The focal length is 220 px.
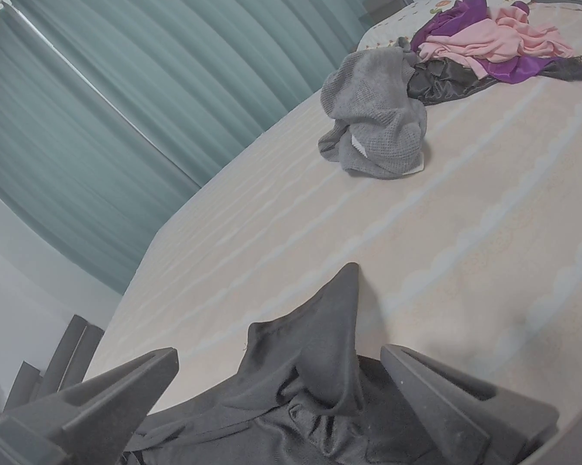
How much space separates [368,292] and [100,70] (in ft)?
5.96

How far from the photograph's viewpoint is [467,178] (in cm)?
18.4

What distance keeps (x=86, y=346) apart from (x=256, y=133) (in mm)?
2356

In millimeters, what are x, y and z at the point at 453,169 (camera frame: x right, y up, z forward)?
(170, 66, 201)

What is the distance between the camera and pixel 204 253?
0.48 meters

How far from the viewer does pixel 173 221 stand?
110.8 cm

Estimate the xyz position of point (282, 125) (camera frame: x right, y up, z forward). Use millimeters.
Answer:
(-32, 454, 899)

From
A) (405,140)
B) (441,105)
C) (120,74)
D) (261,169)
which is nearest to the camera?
(405,140)

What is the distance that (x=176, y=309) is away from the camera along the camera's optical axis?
0.38 m

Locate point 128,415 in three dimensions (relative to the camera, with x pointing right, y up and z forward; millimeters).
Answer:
(-52, -60, 48)

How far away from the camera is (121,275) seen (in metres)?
1.85

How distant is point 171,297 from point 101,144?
4.929ft

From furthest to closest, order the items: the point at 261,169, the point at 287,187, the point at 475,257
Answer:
1. the point at 261,169
2. the point at 287,187
3. the point at 475,257

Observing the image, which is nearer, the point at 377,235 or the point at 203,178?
the point at 377,235

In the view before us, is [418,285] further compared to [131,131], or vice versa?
[131,131]

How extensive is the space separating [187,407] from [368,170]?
0.35 metres

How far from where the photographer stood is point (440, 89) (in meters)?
0.28

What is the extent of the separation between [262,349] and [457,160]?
0.28m

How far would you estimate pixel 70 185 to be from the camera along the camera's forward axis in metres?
1.27

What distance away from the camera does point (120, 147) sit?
1232 millimetres

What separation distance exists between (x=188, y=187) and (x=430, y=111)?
5.014 feet

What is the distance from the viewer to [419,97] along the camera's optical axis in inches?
11.92

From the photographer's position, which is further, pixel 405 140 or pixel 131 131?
pixel 131 131
